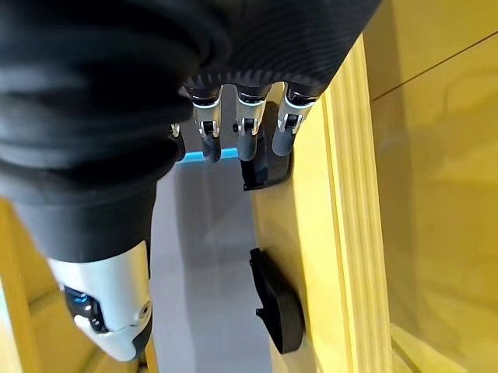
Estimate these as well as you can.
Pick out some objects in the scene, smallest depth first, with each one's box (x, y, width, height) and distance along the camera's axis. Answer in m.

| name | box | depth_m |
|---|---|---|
| black plastic part | [132, 311, 21, 49] | 0.082 |
| black plastic part | [272, 127, 24, 30] | 0.162 |
| black plastic part | [202, 133, 19, 30] | 0.173 |
| black plastic part | [237, 131, 21, 31] | 0.174 |

